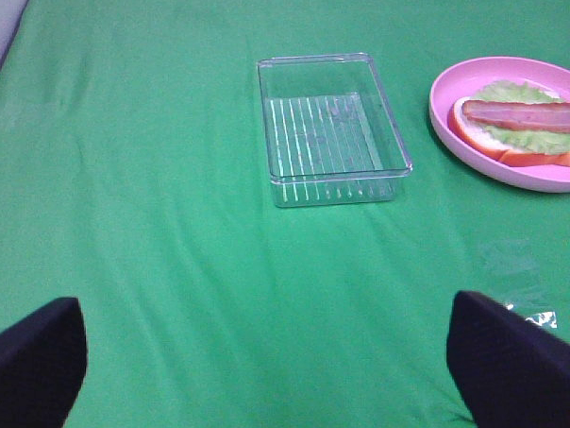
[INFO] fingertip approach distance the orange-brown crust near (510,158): 36.1 cm
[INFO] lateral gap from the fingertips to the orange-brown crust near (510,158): 25.4 cm right
